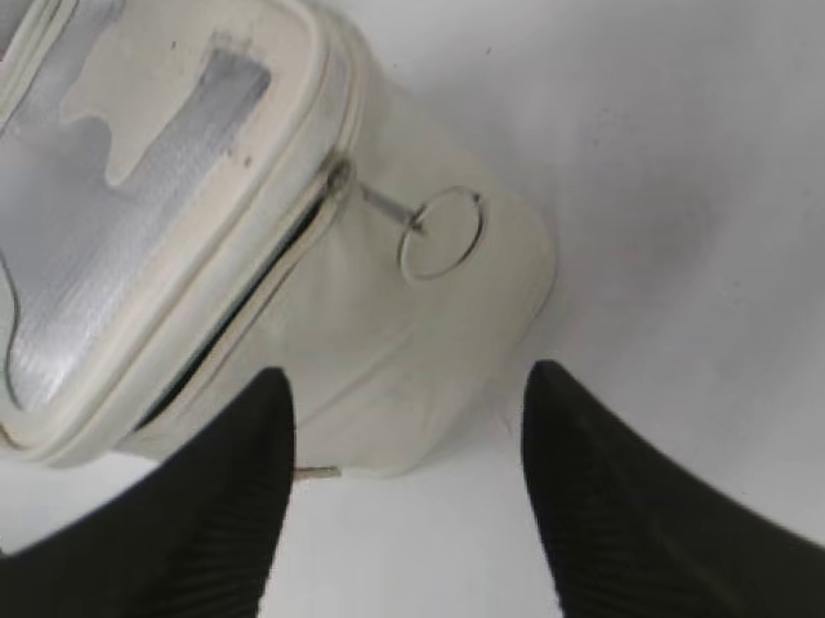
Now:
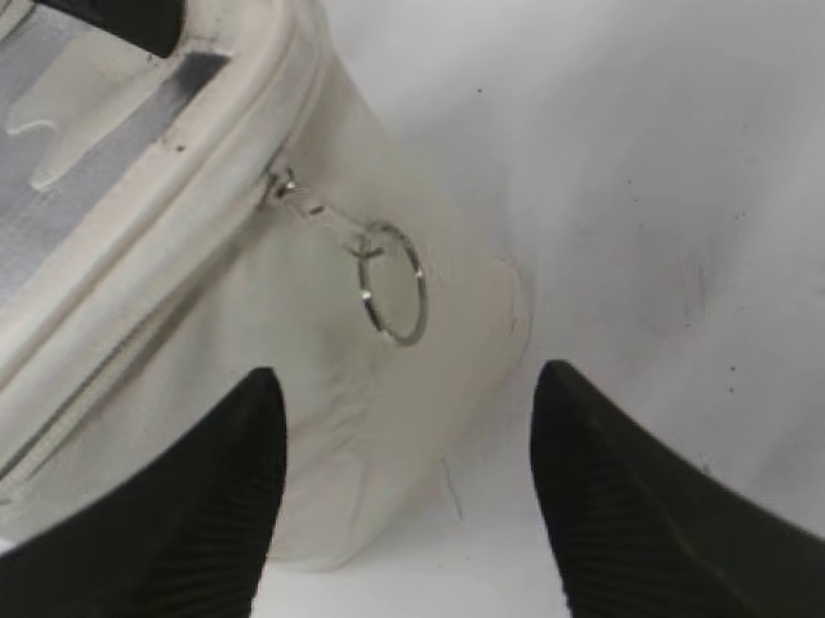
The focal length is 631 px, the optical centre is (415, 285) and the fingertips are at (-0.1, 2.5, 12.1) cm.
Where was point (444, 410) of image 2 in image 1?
[489, 344]
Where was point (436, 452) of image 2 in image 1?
[482, 377]
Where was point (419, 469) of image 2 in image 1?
[470, 394]
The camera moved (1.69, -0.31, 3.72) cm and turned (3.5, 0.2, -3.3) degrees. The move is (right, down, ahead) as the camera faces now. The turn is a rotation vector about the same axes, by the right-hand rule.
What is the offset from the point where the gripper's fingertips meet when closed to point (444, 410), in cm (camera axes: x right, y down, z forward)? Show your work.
Same point in image 1: (489, 344)
Lens distortion: small
Without the rotation = (489, 344) rotated by (-3.5, -0.2, 3.3) degrees = (483, 387)
Shift in x = 483 - 444 = 39 px
Pixels from centre = 483 - 415 = 68 px
Depth = (focal length × move right - pixels from centre × move ahead) / shift = (631 × 1.69 - 68 × 3.72) / 39 = (1066.39 - 252.96) / 39 = 813.43 / 39 = 20.9 cm
Right of the camera = (x - centre x) × depth / focal length = (444 - 415) × 20.9 / 631 = 1.0 cm
Down from the camera = (y - centre y) × depth / focal length = (410 - 285) × 20.9 / 631 = 4.1 cm
Offset = (right, down, depth) - fingertips = (1.0, 4.1, 20.9) - (-0.1, 2.5, 12.1) = (1.1, 1.6, 8.8) cm
Is that point where the fingertips would close? no
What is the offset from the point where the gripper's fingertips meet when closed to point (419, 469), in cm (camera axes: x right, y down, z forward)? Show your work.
Same point in image 1: (470, 394)
Lens distortion: small
Without the rotation = (470, 394) rotated by (-3.5, -0.2, 3.3) degrees = (461, 437)
Shift in x = 461 - 419 = 42 px
Pixels from centre = 461 - 415 = 46 px
Depth = (focal length × move right - pixels from centre × move ahead) / shift = (631 × 1.69 - 46 × 3.72) / 42 = (1066.39 - 171.12) / 42 = 895.27 / 42 = 21.3 cm
Right of the camera = (x - centre x) × depth / focal length = (419 - 415) × 21.3 / 631 = 0.1 cm
Down from the camera = (y - centre y) × depth / focal length = (469 - 285) × 21.3 / 631 = 6.2 cm
Offset = (right, down, depth) - fingertips = (0.1, 6.2, 21.3) - (-0.1, 2.5, 12.1) = (0.2, 3.7, 9.2) cm
Is that point where the fingertips would close? no
